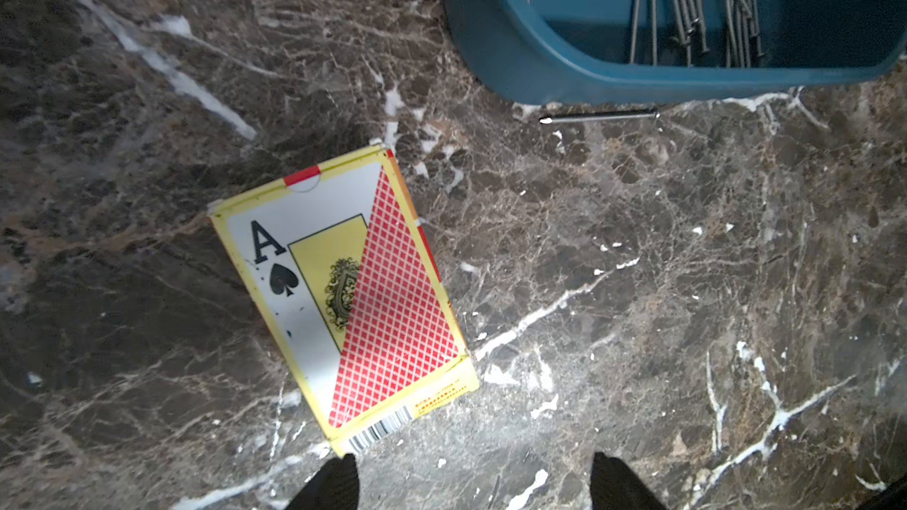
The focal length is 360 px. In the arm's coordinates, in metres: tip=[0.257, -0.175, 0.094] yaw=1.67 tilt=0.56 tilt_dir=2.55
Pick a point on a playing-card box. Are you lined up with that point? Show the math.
Playing-card box: pixel (323, 236)
Going straight down, the gripper lands at: (423, 391)
Offset right in the image ≈ -0.037 m
Offset up in the image ≈ 0.061 m
Image right, in the arm's axes = (cos(yaw), sin(yaw)) = (cos(1.67), sin(1.67)) = (-0.099, 0.995)
Image up, in the arm's axes = (-sin(yaw), cos(yaw)) = (-0.995, -0.099)
Move = offset right × image right + offset up × image up = -0.037 × (-0.099, 0.995) + 0.061 × (-0.995, -0.099) = (-0.057, -0.043) m
Target = tip + move = (0.257, -0.175) + (-0.057, -0.043) = (0.200, -0.218) m
Distance to move = √((-0.057)² + (-0.043)²) = 0.071 m
Lined up (within 0.02 m)? 0.071 ≥ 0.02, so no
